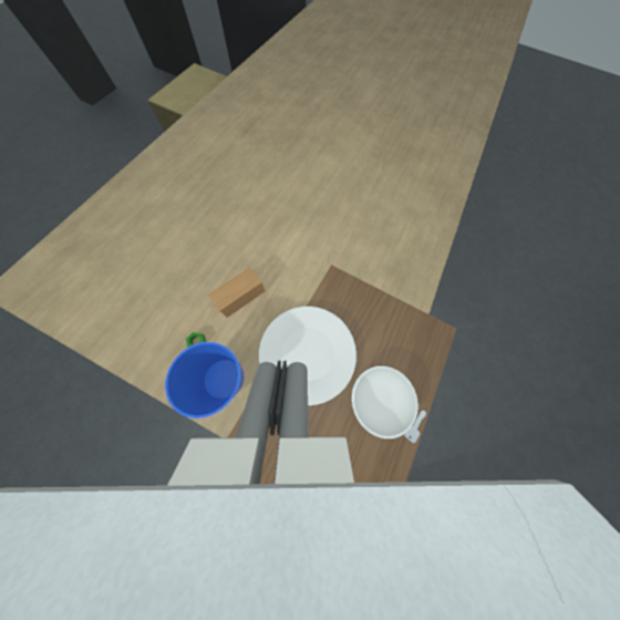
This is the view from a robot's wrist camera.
lens-to-block seen at (237,292) distance: 34.8 cm
viewer distance to the key seen at (414,430): 32.8 cm
farther from lens, the cup seen at (203,380) or the surface at (345,19): The surface at (345,19)
camera distance the surface at (497,395) minus the plate seen at (312,348): 85.8 cm
estimated 3D distance, the key seen at (414,430) to the bowl seen at (384,402): 5.8 cm
the bowl seen at (384,402) depth (from camera): 33.8 cm
range delta the surface at (60,218) minus the nut seen at (194,337): 108.2 cm
